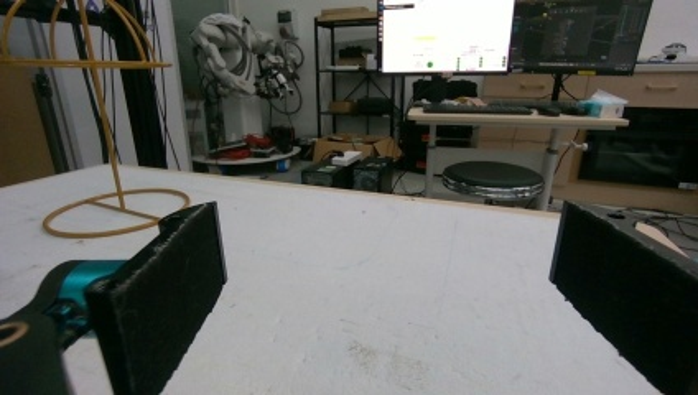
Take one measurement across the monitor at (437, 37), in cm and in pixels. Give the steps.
Physical size ≈ 57.7 cm
Edge pixels: (379, 37), (509, 37)
Size in pixels = 509 − 379 = 130 px
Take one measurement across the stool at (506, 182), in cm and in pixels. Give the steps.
Physical size ≈ 30.0 cm
Edge pixels: (443, 182), (544, 182)
Size in pixels = 544 − 443 = 101 px
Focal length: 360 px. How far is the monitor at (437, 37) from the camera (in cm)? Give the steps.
Distance from the camera = focal length × physical size ÷ size in pixels = 360 × 57.7 ÷ 130 = 159.8 cm
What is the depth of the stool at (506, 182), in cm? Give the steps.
Distance from the camera = focal length × physical size ÷ size in pixels = 360 × 30.0 ÷ 101 = 106.9 cm
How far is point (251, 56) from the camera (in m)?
2.688
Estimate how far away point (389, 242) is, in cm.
37.2
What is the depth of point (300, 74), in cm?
342.2
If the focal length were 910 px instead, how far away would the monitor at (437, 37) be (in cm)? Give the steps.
Distance from the camera = focal length × physical size ÷ size in pixels = 910 × 57.7 ÷ 130 = 403.9 cm
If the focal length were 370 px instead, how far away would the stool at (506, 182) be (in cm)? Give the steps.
Distance from the camera = focal length × physical size ÷ size in pixels = 370 × 30.0 ÷ 101 = 109.9 cm
